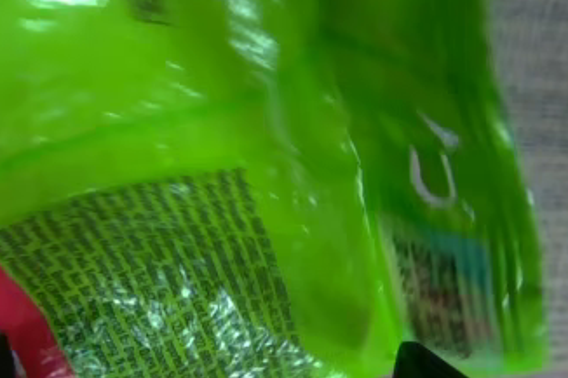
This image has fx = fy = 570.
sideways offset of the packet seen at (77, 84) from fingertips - Left by 0.02 metres
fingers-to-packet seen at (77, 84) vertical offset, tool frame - Up by 0.05 metres
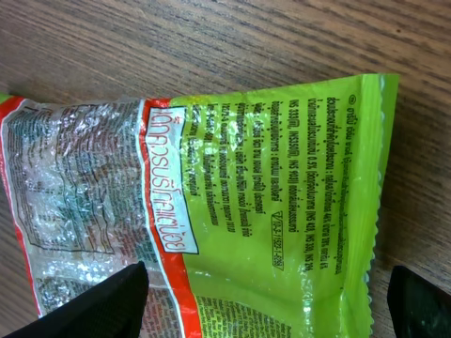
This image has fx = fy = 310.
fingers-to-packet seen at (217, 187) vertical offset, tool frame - Up by 0.03 metres
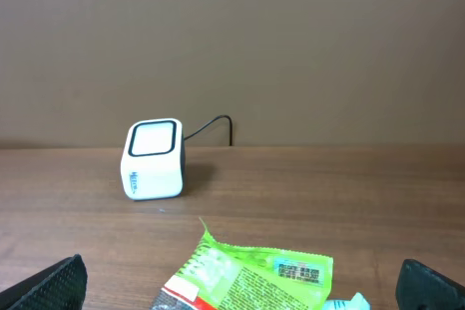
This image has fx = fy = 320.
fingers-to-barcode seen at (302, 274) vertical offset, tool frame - Down by 0.12 metres
